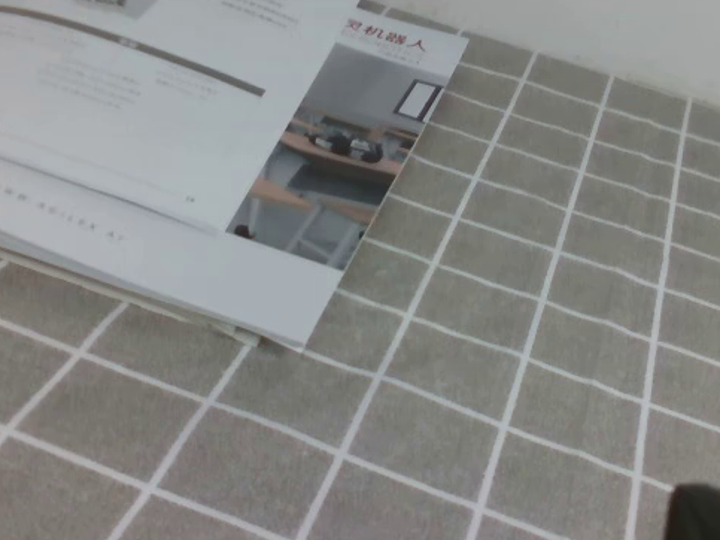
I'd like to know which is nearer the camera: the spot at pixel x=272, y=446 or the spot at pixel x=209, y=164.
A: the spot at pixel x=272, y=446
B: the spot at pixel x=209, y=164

A

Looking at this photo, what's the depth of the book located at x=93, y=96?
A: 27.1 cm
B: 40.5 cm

B

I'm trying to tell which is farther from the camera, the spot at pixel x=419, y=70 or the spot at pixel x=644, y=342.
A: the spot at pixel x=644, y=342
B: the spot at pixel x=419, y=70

B

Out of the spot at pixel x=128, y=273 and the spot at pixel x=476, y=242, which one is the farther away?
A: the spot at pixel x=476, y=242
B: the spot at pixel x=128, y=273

A

